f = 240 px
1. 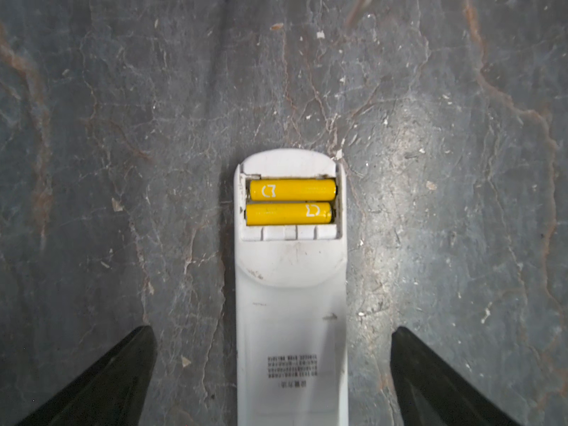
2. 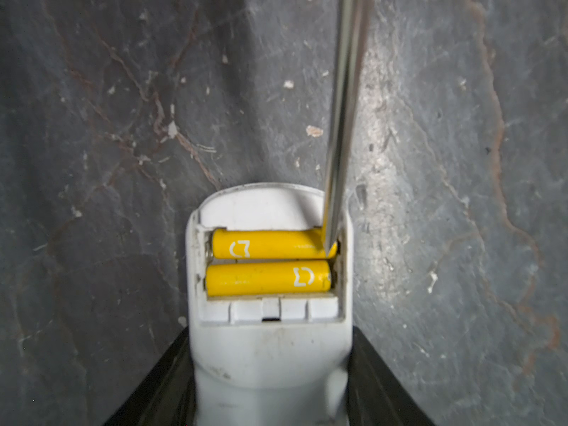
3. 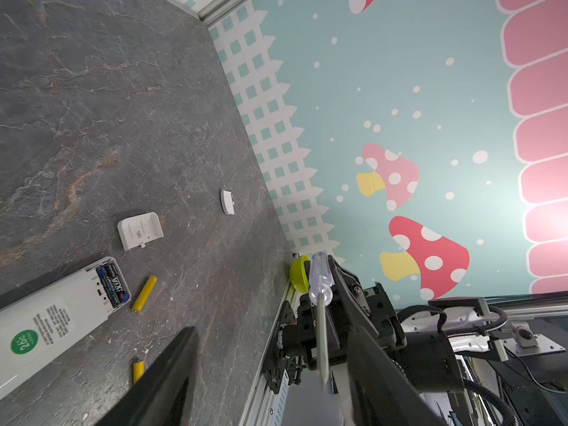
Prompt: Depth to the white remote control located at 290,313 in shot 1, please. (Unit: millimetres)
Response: roughly 118 mm

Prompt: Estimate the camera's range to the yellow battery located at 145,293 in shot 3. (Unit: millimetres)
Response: roughly 284 mm

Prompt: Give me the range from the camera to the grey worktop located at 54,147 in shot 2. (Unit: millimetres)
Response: roughly 85 mm

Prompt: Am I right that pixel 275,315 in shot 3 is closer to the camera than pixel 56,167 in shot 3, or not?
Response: no

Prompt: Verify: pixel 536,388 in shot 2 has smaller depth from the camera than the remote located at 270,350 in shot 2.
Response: no

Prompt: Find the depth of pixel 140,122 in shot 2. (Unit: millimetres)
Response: roughly 87 mm

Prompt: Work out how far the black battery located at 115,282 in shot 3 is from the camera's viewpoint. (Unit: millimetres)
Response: roughly 251 mm

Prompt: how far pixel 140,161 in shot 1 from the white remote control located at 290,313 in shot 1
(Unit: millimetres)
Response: roughly 110 mm

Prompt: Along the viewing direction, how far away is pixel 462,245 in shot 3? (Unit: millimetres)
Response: roughly 712 mm

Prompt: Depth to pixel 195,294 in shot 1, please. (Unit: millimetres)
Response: roughly 130 mm

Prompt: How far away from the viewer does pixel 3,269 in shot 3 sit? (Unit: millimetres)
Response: roughly 186 mm

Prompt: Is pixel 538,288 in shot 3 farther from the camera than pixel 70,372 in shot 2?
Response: yes

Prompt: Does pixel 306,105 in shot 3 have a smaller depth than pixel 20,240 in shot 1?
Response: no

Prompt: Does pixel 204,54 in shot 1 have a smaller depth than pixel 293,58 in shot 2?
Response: no

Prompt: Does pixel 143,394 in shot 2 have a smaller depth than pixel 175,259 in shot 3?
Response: yes

